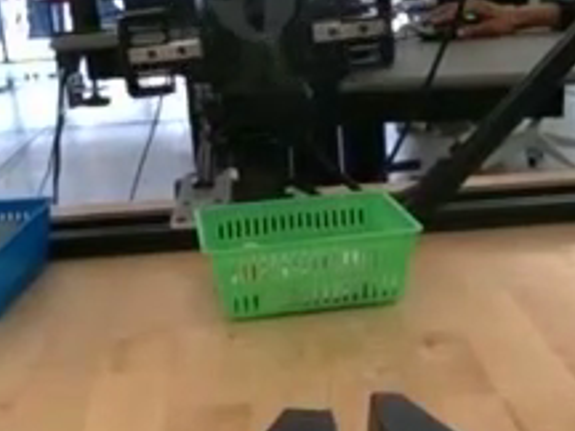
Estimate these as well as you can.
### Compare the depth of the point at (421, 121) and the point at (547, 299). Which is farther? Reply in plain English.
Comparing the point at (421, 121) with the point at (547, 299), the object at greater depth is the point at (421, 121).

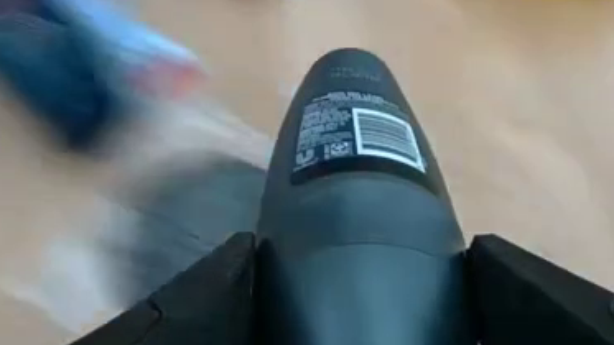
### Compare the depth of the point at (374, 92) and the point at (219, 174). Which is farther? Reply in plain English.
Comparing the point at (374, 92) with the point at (219, 174), the object at greater depth is the point at (219, 174).

